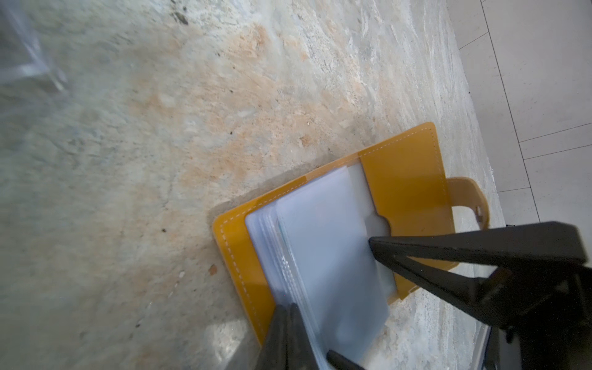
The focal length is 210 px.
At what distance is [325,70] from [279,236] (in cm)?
12.8

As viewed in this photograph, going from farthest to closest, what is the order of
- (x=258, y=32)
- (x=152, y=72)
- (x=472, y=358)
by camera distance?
(x=472, y=358)
(x=258, y=32)
(x=152, y=72)

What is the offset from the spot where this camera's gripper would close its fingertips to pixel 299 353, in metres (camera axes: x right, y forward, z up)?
(0.005, -0.030, 0.005)

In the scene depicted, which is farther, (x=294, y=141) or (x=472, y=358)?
(x=472, y=358)

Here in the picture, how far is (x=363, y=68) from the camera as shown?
0.627ft

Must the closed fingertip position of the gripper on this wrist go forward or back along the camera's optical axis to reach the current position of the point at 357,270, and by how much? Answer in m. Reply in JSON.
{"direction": "forward", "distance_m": 0.026}

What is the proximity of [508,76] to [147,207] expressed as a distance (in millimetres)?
702

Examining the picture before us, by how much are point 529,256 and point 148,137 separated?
15.6 cm

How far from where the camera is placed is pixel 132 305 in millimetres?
71

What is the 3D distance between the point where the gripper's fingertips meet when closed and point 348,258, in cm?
4.6

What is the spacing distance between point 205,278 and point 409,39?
0.361 metres

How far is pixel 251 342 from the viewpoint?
0.093 meters

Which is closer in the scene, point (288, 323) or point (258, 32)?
point (288, 323)

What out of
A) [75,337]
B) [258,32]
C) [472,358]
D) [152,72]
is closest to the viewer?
[75,337]

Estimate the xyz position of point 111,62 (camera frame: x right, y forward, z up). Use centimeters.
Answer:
(-6.6, 7.8, 4.8)

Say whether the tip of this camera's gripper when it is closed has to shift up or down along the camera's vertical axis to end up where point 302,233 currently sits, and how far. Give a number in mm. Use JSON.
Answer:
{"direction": "up", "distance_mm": 34}

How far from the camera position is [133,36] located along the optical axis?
84 millimetres

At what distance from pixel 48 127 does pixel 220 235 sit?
64 millimetres

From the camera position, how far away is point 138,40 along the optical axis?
8.5 cm

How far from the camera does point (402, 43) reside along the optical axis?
0.261m

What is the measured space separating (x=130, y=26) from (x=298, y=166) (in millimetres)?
95

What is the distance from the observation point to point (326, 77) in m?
0.156

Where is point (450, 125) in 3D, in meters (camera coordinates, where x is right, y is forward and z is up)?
(0.262, 0.327, 0.106)

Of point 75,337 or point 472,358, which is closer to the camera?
point 75,337

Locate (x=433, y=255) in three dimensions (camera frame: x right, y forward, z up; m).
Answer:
(0.074, 0.104, -0.028)

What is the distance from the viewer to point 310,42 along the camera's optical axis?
0.497 feet

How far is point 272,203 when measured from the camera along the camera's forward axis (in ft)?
0.315
